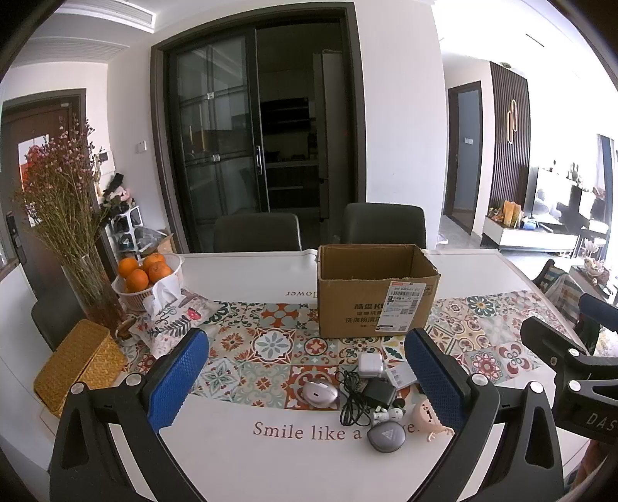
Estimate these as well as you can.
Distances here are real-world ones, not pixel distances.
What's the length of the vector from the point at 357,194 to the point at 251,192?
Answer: 80 centimeters.
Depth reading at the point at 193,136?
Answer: 151 centimeters.
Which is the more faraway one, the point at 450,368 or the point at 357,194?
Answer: The point at 357,194.
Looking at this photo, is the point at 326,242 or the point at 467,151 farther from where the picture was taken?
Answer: The point at 467,151.
